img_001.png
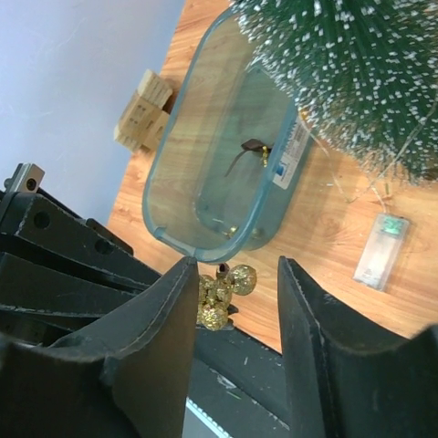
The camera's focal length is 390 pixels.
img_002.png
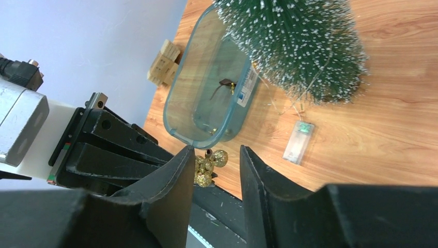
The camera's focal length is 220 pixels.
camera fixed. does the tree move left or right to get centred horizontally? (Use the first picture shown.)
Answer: left
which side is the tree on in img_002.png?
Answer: right
